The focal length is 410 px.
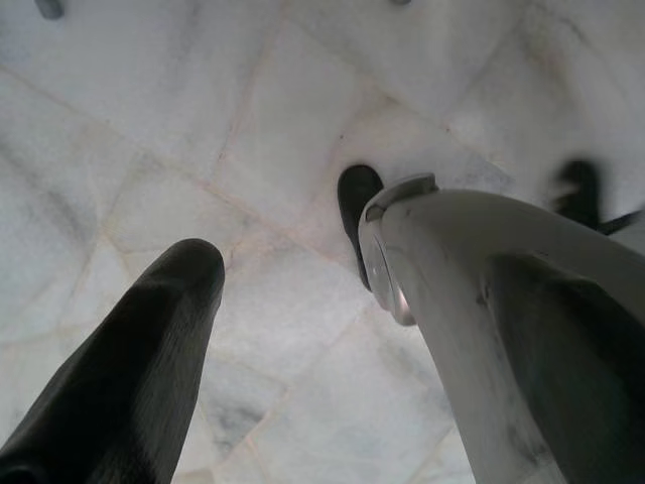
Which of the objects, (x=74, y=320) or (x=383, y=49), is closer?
(x=383, y=49)

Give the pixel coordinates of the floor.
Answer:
[151,122]

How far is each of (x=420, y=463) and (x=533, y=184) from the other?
1.595ft

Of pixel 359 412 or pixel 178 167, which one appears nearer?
pixel 178 167

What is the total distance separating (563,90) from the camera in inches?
21.72

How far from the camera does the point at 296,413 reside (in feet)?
2.191

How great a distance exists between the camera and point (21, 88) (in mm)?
562

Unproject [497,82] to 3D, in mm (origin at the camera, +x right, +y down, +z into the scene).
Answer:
(231, -213, 550)

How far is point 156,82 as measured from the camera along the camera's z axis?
56.4 centimetres

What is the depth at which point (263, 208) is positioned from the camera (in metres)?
0.594

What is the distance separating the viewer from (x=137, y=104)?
0.565m

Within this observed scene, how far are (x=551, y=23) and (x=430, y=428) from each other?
626mm

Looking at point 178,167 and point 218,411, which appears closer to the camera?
point 178,167

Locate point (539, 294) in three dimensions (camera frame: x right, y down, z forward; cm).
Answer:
(4.2, 1.1, 8.0)

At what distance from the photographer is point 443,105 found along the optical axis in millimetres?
559

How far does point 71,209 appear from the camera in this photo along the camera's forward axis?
598 mm

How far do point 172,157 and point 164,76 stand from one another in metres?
0.111

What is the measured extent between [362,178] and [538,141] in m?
0.250
